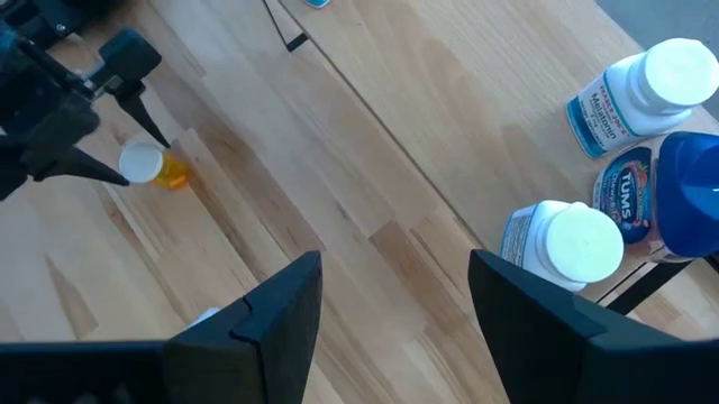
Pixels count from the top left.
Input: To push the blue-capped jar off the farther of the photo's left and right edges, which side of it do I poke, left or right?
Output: Right.
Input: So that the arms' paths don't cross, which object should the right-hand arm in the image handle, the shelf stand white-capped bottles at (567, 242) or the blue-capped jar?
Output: The blue-capped jar.
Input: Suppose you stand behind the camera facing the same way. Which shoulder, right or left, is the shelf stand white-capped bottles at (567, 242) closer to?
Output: Right.
